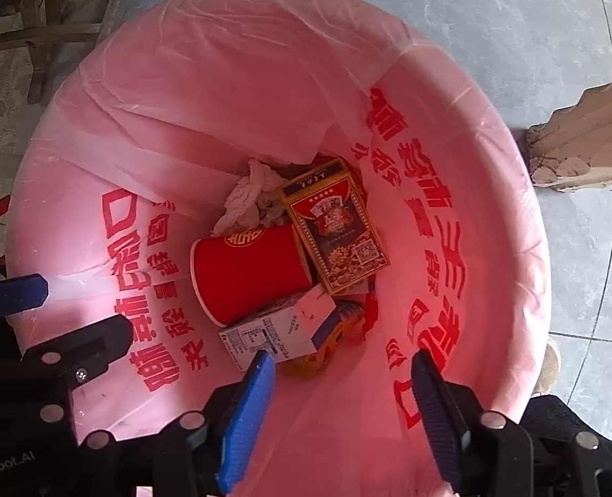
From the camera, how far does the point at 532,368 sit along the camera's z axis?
80mm

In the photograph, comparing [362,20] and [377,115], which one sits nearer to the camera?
[362,20]

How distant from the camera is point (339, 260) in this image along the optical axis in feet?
0.918

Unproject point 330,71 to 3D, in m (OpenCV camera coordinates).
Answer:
(0.008, -0.070, 0.118)

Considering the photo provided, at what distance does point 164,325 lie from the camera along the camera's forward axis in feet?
0.802

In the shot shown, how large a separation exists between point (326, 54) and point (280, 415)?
0.223 m

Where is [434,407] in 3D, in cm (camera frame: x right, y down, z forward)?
(3.7, 4.6, 8.4)

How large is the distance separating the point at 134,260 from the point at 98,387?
97 mm

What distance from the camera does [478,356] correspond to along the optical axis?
103mm

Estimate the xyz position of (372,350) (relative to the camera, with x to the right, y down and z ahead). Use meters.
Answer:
(0.052, 0.081, 0.252)

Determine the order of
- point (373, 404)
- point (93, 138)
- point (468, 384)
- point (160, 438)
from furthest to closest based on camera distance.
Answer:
1. point (373, 404)
2. point (93, 138)
3. point (468, 384)
4. point (160, 438)

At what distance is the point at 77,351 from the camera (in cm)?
9.5

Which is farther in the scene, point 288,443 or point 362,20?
point 288,443

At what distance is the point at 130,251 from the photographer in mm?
224

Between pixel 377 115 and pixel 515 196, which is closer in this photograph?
pixel 515 196

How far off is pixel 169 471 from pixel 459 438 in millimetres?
68

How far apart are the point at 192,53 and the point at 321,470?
21.7cm

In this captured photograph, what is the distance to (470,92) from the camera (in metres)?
0.080

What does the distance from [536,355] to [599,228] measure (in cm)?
35.6

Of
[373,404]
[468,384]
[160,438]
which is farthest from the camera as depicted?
[373,404]

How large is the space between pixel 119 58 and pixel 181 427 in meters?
0.148

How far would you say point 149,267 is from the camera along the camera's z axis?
24.2cm

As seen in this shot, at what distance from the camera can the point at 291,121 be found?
19.3 centimetres
